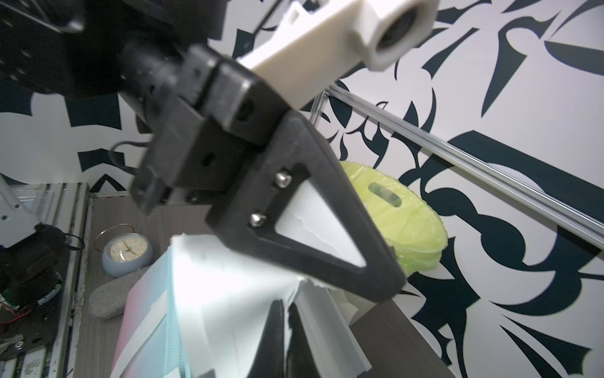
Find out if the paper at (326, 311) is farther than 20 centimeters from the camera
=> Yes
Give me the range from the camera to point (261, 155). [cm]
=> 9.1 centimeters
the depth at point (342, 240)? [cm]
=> 8.9 centimeters
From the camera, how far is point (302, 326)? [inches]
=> 3.0 inches
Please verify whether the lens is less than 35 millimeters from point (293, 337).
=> No
